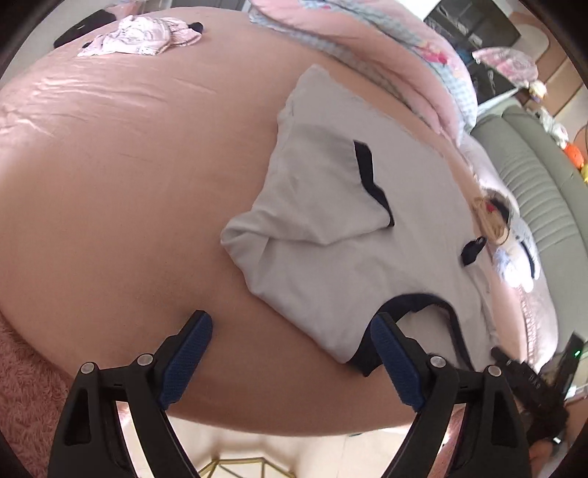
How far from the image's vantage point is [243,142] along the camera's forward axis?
18.5cm

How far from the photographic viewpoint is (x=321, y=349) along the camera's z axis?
0.13 metres

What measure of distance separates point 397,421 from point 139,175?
0.896 feet

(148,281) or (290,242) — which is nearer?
(148,281)

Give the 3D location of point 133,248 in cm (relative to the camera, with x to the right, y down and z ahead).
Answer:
(-9.5, -0.1, 11.1)

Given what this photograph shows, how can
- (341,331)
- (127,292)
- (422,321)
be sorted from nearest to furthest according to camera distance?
(127,292) → (341,331) → (422,321)

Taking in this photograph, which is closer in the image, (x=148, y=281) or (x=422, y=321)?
(x=148, y=281)

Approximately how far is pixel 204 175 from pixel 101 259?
9.5 cm

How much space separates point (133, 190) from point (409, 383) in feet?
0.62

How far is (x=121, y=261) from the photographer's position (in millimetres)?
105

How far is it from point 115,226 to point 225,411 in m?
0.13

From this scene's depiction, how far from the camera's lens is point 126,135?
0.460 ft

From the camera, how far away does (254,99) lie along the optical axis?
228 mm

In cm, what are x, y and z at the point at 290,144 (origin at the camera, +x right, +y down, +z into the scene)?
(0.0, -9.8, 19.3)

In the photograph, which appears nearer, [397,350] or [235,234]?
[397,350]

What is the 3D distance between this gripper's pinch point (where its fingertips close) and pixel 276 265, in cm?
2.7

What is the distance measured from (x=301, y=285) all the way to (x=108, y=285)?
0.12 meters

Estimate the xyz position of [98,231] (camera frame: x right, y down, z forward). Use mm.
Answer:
(-123, -12, 105)

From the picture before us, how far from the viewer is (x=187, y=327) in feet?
0.29

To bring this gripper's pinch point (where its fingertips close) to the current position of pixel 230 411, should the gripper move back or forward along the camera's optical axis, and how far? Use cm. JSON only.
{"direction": "back", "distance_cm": 3.5}

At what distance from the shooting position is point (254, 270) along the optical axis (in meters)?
0.13

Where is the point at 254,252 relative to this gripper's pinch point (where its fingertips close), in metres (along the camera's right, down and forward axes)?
(-0.022, -0.033, 0.004)

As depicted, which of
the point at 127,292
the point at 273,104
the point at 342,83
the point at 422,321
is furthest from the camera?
the point at 342,83

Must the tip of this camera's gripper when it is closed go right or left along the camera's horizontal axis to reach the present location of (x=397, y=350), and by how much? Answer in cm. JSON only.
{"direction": "right", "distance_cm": 4.3}

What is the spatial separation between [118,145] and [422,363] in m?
0.24

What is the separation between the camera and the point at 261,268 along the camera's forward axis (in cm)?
13.4

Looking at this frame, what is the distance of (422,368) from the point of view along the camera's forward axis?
0.06 metres
